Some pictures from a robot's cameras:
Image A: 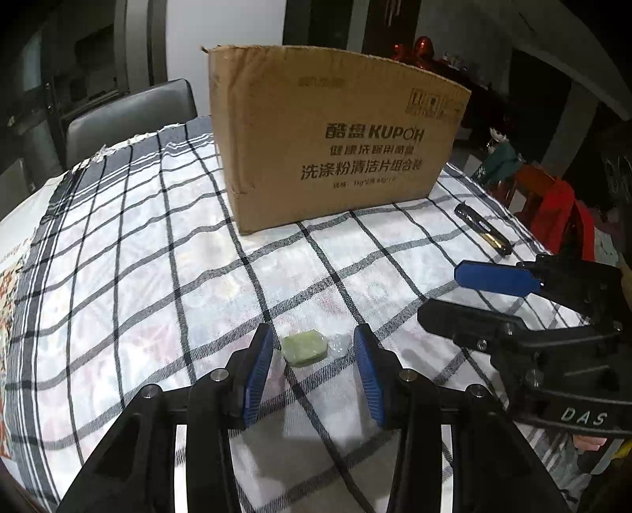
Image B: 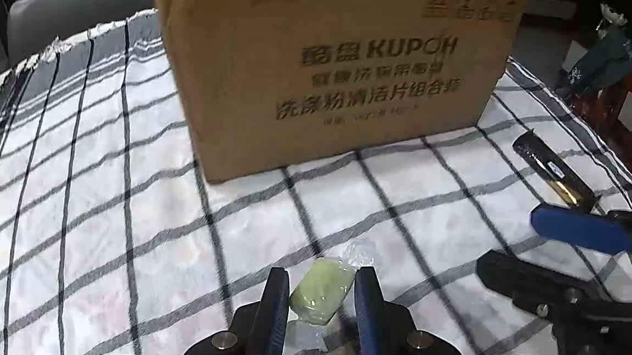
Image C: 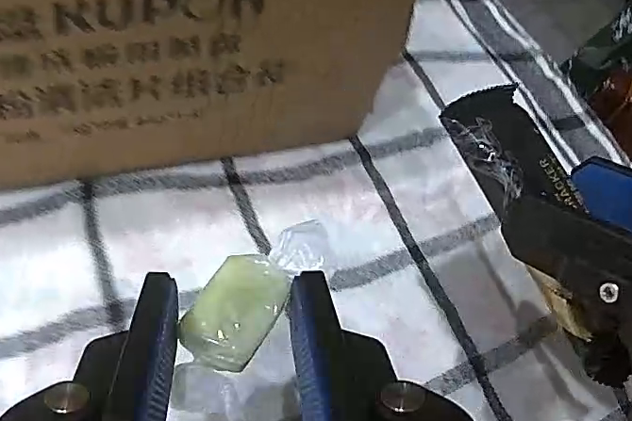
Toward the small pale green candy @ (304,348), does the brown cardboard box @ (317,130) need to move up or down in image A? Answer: down
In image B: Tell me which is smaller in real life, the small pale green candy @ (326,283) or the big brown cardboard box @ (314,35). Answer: the small pale green candy
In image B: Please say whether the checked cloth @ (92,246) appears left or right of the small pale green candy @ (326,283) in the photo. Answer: left
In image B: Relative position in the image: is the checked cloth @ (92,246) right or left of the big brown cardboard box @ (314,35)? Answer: left
